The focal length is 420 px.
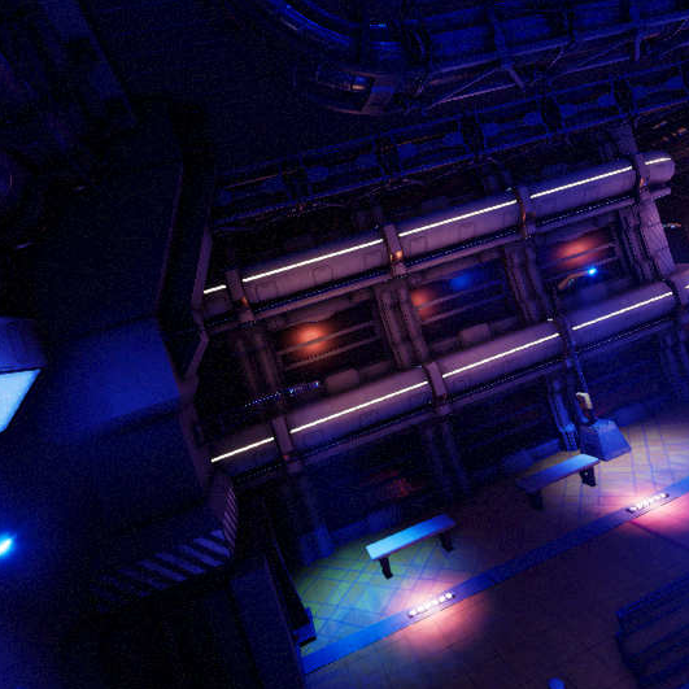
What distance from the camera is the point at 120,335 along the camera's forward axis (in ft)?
27.2

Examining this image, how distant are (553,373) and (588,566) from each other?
22.6 feet

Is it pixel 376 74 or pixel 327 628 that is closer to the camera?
pixel 376 74

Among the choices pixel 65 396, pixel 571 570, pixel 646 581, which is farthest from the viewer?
pixel 571 570

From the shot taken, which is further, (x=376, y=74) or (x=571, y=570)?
(x=571, y=570)

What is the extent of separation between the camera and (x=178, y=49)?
7.28m

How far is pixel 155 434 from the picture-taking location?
8.84 meters

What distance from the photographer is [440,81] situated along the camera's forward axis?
6349 mm

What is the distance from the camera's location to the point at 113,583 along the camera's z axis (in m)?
8.34

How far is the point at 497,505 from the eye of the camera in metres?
13.4

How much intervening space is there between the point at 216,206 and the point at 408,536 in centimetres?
1001

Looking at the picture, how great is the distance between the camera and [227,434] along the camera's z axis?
12591 millimetres

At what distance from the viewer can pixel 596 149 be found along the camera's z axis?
51.3 ft

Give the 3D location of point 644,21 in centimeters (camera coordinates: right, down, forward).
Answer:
(482, -522, 659)

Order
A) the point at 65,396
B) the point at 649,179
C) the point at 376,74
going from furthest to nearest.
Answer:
the point at 649,179 → the point at 65,396 → the point at 376,74

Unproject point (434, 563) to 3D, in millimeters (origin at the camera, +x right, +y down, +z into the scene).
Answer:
(2364, 5802, 11557)

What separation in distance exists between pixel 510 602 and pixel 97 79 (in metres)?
13.0

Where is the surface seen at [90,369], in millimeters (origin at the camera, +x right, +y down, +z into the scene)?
(-5119, 475, 8188)

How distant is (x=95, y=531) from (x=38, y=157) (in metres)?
8.48

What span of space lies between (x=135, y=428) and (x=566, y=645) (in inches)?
368

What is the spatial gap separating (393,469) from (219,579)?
7.18 m

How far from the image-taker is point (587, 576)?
9.61 meters

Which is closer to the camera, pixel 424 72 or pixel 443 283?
pixel 424 72
